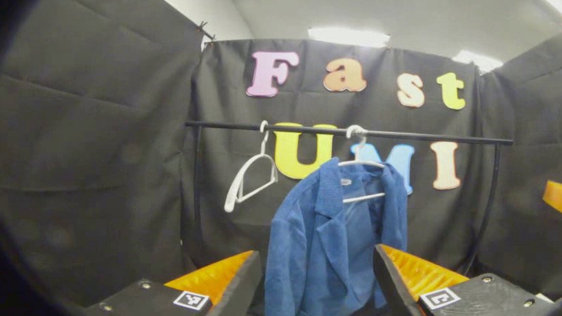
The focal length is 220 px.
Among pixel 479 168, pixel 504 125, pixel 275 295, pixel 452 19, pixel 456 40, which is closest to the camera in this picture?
pixel 275 295

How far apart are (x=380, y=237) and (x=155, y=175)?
0.992 m

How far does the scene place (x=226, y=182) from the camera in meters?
1.105

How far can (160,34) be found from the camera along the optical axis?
0.894 m

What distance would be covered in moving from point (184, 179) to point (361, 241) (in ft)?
3.074

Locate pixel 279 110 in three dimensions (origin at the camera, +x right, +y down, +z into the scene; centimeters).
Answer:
(-1.0, -29.4, 117.8)

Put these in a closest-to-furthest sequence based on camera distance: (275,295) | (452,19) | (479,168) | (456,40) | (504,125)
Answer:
(275,295) < (504,125) < (479,168) < (452,19) < (456,40)

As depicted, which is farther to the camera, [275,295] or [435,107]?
[435,107]

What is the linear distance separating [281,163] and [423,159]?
784mm

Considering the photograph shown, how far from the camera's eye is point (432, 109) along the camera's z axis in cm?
102.8

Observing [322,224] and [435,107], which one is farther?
[435,107]

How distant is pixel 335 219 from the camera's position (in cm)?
40.9

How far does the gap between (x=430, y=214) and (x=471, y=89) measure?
3.143 ft

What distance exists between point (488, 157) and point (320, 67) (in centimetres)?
118.0

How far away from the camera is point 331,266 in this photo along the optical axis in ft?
1.439

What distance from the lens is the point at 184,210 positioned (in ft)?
3.594

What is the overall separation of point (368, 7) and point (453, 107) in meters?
2.174

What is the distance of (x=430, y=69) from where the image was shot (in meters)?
1.042

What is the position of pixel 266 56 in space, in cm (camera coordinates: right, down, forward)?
(-11.1, -69.6, 120.5)

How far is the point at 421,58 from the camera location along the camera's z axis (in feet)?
3.478

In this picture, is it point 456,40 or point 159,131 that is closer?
point 159,131

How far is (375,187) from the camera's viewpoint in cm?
54.7

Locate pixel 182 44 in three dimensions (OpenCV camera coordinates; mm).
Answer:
(-636, -748, 1071)
